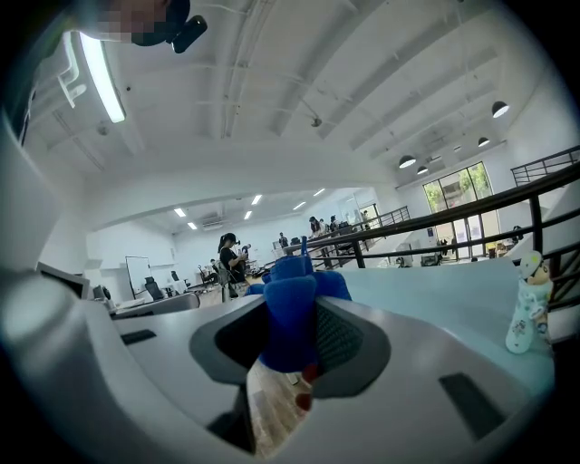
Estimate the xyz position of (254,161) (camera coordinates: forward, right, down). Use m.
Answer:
(2.655, -0.766, -1.317)

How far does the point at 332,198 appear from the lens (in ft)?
19.640

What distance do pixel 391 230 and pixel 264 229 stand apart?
5.677 meters

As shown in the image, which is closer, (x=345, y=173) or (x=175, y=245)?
(x=345, y=173)

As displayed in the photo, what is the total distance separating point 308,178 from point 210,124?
245.8 centimetres

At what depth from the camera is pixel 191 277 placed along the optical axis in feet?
16.449

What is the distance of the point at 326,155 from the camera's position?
3.845 meters

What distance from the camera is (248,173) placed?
99.88 inches

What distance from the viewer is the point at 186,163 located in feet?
6.604

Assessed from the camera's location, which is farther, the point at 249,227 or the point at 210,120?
the point at 249,227

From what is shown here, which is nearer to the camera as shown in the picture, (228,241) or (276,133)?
(228,241)

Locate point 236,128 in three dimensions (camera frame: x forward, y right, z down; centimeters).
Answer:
(242.4, -114.1, -204.7)

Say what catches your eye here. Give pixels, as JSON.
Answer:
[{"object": "cloth", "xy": [291, 304]}]

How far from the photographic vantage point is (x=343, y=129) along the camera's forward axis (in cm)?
344.4

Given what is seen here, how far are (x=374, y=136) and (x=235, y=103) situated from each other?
449.1 centimetres

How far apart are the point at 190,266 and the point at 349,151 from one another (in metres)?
8.044

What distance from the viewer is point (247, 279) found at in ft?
5.959

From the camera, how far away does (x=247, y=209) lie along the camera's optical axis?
239.62 inches
